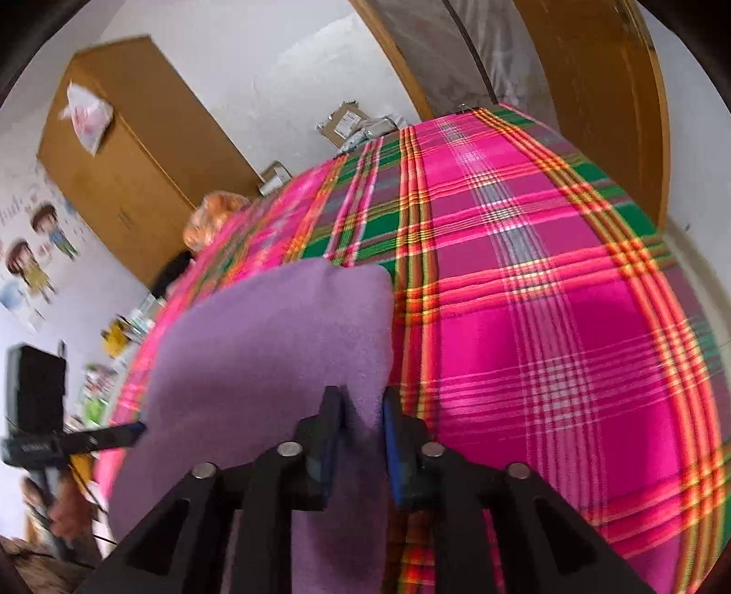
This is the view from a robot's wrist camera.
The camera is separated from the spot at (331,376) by 13.1 centimetres.
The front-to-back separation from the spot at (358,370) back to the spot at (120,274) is 112.6 centimetres.
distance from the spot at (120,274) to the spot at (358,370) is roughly 188.4 centimetres
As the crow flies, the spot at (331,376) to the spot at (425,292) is 7.8 centimetres.
